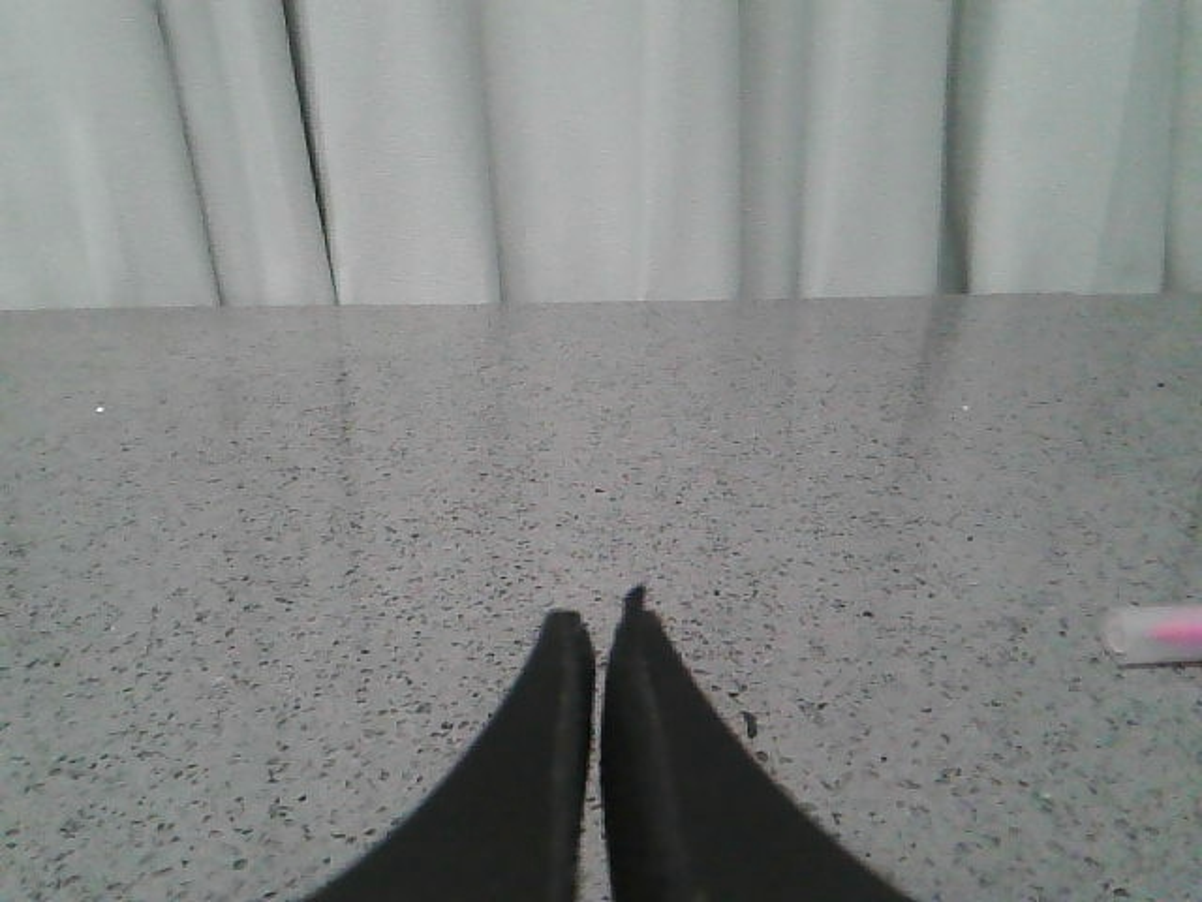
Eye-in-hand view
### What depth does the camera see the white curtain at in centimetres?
57 cm

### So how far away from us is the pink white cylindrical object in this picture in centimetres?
26 cm

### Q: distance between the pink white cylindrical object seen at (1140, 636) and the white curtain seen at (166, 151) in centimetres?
56 cm

